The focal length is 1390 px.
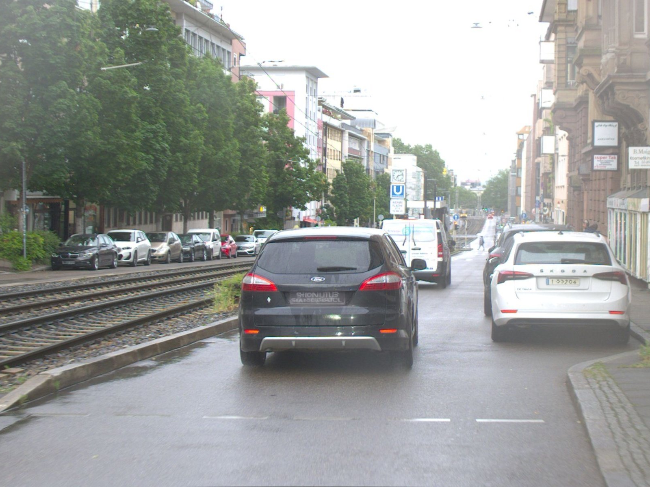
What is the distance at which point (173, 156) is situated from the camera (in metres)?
70.1

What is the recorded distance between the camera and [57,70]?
178ft

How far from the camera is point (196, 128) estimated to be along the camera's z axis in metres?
77.1

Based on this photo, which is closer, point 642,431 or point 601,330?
point 642,431

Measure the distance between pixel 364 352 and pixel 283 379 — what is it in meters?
0.92

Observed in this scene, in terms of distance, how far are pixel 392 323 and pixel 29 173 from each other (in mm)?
43072

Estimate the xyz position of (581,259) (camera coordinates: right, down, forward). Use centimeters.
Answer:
(324, 20, 1764)

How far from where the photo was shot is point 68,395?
40.3 ft

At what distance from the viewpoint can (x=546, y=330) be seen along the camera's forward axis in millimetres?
17357

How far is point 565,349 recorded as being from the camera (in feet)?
56.3

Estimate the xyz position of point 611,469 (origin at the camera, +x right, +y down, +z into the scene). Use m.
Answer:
(1.78, 1.40, 8.70)

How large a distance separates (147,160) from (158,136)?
741 centimetres

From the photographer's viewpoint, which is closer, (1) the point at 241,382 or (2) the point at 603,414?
(2) the point at 603,414

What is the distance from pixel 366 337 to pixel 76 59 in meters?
43.0

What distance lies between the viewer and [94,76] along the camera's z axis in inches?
2197

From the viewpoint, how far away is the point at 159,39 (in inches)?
2774

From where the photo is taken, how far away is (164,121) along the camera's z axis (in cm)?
7133

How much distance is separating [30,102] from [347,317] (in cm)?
4180

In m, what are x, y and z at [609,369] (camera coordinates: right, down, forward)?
(2.82, 1.24, 13.86)

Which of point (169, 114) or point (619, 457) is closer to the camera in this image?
point (619, 457)

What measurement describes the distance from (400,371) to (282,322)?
5.55 feet

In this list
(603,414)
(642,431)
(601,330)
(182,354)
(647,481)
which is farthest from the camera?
(601,330)

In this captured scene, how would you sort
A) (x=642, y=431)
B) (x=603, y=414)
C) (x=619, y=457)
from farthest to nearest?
(x=603, y=414)
(x=642, y=431)
(x=619, y=457)
